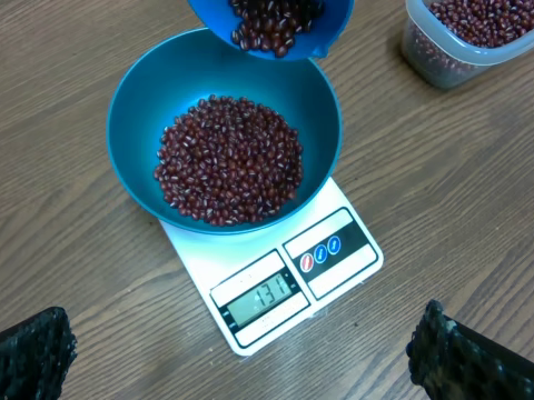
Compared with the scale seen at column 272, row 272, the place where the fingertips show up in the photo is lower.
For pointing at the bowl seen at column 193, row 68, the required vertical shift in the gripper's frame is up.
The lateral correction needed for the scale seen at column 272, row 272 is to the right.
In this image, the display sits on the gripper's right.
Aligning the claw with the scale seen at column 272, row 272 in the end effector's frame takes 1.9 cm to the right and 11.9 cm down.
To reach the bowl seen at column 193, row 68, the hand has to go left.
